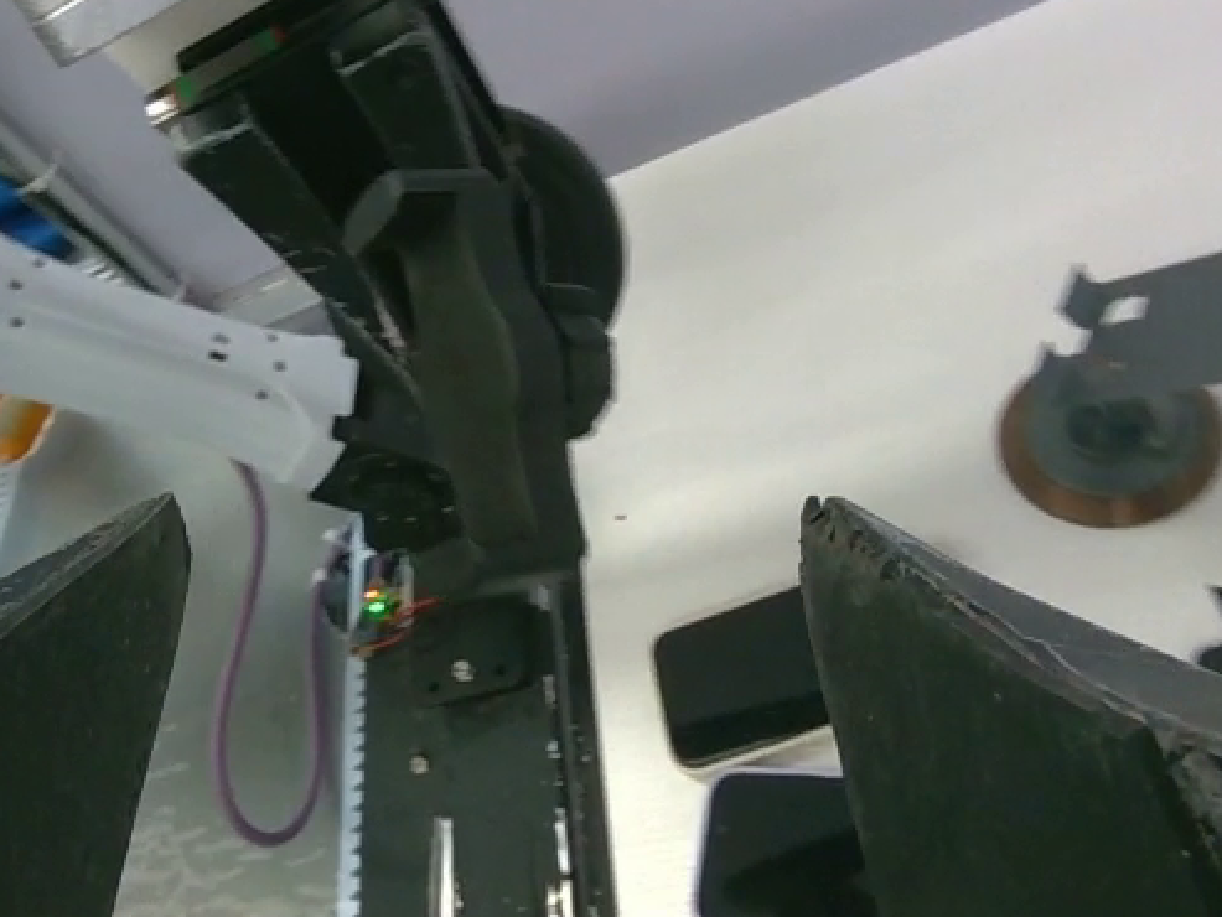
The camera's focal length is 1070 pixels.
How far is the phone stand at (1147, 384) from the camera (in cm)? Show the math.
True size ≈ 13.0 cm
Opposite edges: (1076, 522), (1215, 254)
Size in the image = √((1215 - 1076)² + (522 - 254)²) = 302 px
Depth = focal length × true size / size in the image = 1070 × 13.0 / 302 = 46.1 cm
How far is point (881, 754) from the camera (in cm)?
11.7
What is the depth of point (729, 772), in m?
0.482
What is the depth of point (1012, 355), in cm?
54.1
